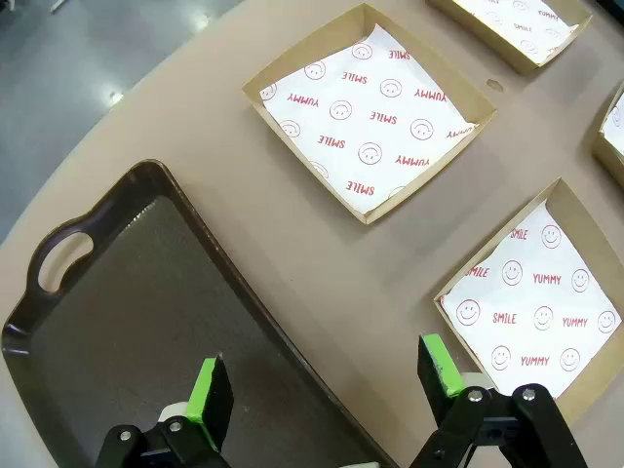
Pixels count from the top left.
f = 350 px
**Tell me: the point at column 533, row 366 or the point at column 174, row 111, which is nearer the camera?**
point at column 533, row 366

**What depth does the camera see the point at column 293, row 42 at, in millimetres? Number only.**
285

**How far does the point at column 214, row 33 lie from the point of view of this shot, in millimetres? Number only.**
301

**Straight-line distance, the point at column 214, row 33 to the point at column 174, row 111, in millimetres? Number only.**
93

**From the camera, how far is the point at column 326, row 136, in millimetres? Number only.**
263

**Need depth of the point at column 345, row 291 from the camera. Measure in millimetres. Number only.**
245

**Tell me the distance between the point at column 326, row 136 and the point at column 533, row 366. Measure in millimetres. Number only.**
238

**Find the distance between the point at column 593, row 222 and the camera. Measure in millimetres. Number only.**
208

